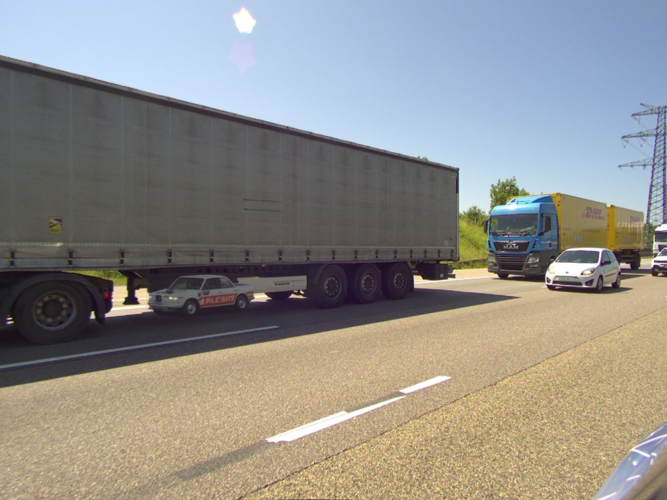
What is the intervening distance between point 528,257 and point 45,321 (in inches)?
712

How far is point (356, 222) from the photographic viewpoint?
10322 millimetres

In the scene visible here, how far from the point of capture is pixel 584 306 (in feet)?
35.2

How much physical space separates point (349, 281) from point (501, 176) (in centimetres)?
3307

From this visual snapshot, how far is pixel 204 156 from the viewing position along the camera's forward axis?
24.7ft

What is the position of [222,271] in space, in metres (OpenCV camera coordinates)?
(-2.28, 0.42, 8.39)

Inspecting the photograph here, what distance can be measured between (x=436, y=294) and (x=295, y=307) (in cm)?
492

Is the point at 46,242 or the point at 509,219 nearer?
the point at 46,242

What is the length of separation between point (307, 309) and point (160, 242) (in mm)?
3760

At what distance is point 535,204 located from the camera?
1878 cm

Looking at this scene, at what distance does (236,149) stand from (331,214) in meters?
2.77

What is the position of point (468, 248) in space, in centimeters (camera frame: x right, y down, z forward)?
(1167, -17, 3653)

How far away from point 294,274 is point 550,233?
13864 mm

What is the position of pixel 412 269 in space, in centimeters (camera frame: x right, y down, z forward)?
(227, 54, 1209)

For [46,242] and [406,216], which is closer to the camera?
[46,242]

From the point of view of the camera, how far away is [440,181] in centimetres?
1282

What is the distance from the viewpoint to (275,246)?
8.59 meters

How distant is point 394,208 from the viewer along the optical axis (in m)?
11.4

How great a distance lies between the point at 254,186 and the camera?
8.29 meters

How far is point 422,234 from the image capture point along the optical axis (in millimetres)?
12254

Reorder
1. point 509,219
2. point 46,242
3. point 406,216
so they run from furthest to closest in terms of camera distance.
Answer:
point 509,219
point 406,216
point 46,242

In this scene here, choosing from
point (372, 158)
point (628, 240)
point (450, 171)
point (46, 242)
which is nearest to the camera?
point (46, 242)

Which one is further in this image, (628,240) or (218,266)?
(628,240)
